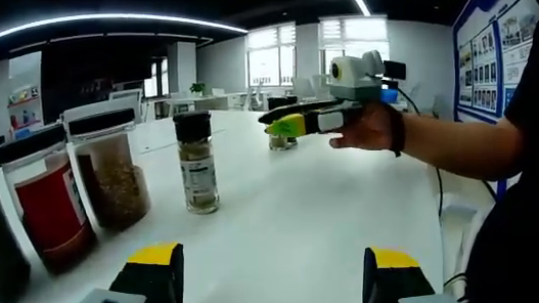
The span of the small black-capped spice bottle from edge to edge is 3.4 centimetres.
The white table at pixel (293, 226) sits 20.0 centimetres from the camera.
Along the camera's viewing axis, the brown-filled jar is 17.3 centimetres out.
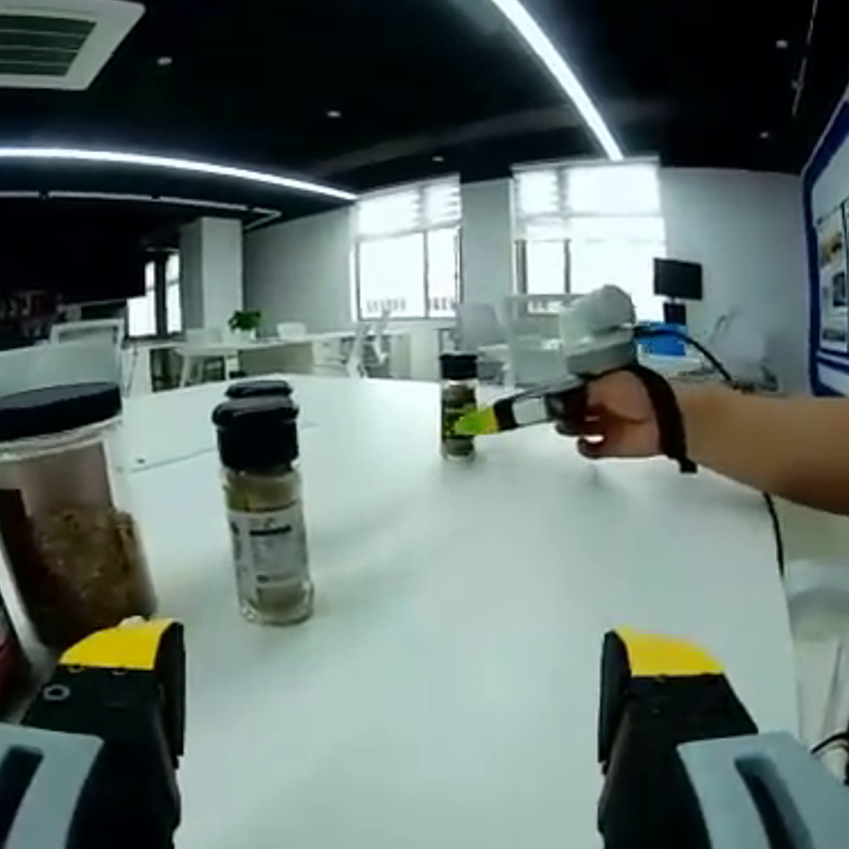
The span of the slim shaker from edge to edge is 3.4 centimetres.
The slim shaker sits 20.4 centimetres from the camera.
